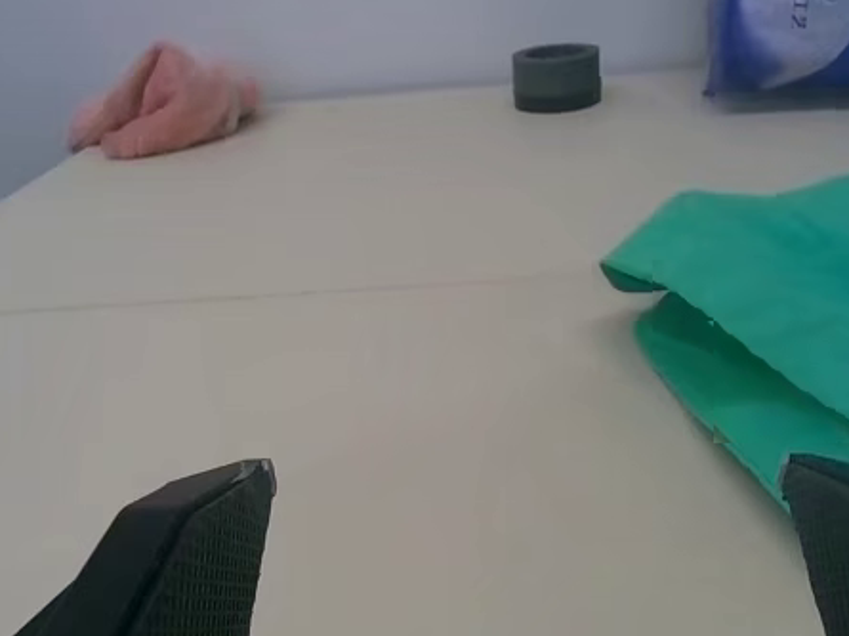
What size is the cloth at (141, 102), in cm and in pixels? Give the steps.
Physical span ≈ 14.0 cm
Opposite edges: (75, 119), (247, 76)
Span in the image = √((247 − 75)² + (119 − 76)²) = 177 px
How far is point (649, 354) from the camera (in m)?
0.25
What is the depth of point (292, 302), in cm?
32.9
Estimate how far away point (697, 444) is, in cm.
21.9
